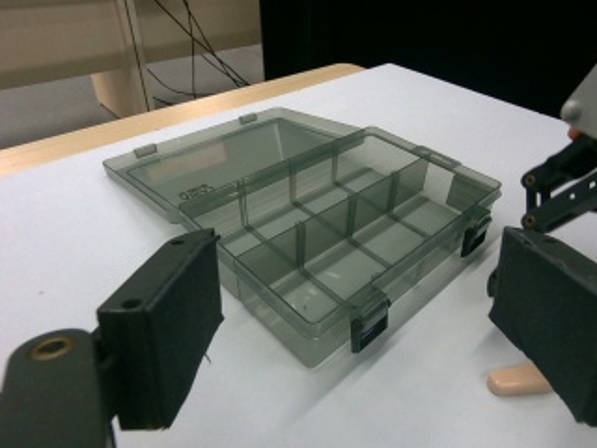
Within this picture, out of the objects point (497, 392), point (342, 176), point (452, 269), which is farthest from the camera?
point (342, 176)

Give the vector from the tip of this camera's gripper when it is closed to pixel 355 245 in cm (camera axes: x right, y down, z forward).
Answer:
(2.6, 1.0, 19.9)

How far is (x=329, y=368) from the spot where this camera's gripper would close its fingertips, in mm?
144

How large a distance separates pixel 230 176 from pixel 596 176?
1.098ft

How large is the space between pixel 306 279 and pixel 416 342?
92 mm

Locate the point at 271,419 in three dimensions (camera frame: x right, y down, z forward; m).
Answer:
(-0.014, 0.105, 0.218)

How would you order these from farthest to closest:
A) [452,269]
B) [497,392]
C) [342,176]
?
[342,176] → [452,269] → [497,392]

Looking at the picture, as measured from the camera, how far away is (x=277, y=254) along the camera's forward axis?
0.969 ft

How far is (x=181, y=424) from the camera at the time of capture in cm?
22.8

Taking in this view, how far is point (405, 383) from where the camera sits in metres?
0.215

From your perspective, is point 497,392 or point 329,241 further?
point 329,241

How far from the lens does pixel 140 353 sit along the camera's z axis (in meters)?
0.067

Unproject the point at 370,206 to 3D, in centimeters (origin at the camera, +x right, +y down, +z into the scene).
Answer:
(5.9, -1.4, 32.7)

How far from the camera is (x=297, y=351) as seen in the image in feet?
0.785

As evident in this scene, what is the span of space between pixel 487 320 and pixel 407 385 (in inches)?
2.55

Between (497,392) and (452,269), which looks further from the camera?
(452,269)

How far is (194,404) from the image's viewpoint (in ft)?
0.774

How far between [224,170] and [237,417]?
0.941ft

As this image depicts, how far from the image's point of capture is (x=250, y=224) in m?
0.362

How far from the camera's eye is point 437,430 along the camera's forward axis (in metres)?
0.191

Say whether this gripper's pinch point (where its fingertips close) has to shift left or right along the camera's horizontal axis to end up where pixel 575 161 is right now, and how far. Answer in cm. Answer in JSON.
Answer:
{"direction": "right", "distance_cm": 13.5}

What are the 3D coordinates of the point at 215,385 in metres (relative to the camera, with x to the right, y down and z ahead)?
(-0.049, 0.096, 0.242)

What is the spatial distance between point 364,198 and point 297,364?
0.474 ft

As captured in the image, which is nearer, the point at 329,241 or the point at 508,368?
the point at 508,368

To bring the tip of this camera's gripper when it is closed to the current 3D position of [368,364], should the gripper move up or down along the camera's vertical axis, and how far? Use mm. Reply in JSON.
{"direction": "down", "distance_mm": 74}

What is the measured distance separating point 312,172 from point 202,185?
11.9 cm

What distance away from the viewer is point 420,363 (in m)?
0.222
